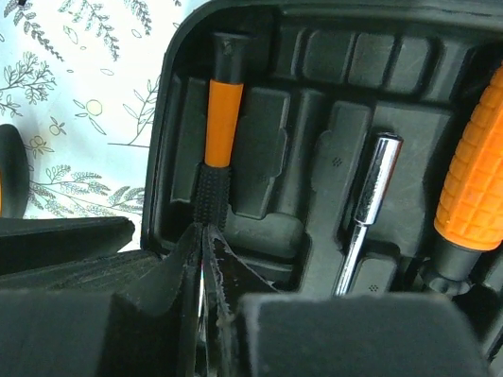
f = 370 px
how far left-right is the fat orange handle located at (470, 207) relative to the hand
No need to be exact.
right by 9 cm
